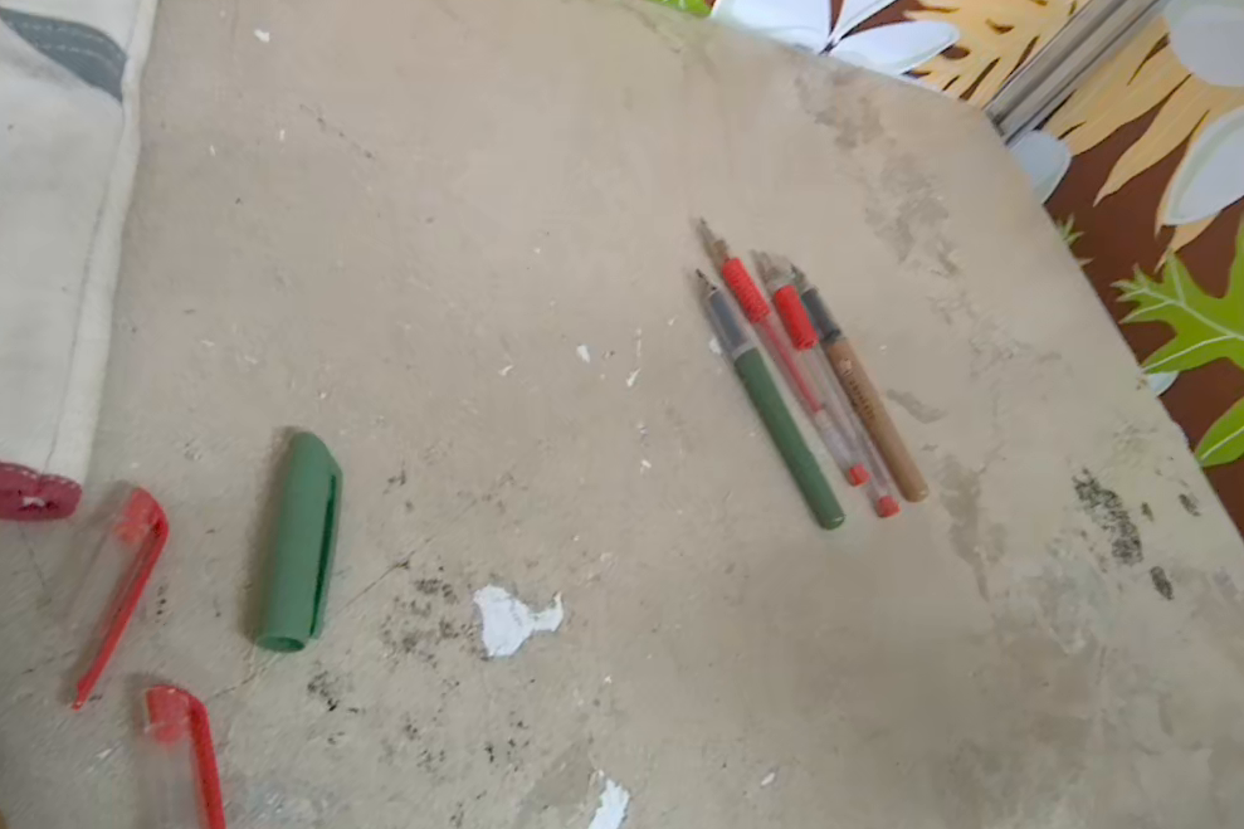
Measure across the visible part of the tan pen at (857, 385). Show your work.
Physical size ≈ 12.3 cm
Edge pixels: (795, 269), (919, 501)
Size in the image = √((919 − 795)² + (501 − 269)²) = 263 px
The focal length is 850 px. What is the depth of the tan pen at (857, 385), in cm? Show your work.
Depth = focal length × physical size ÷ size in the image = 850 × 12.3 ÷ 263 = 39.8 cm
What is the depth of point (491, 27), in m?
0.398
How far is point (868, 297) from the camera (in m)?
0.461
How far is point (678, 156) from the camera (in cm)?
42.9
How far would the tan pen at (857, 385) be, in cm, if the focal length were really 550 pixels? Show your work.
Depth = focal length × physical size ÷ size in the image = 550 × 12.3 ÷ 263 = 25.7 cm
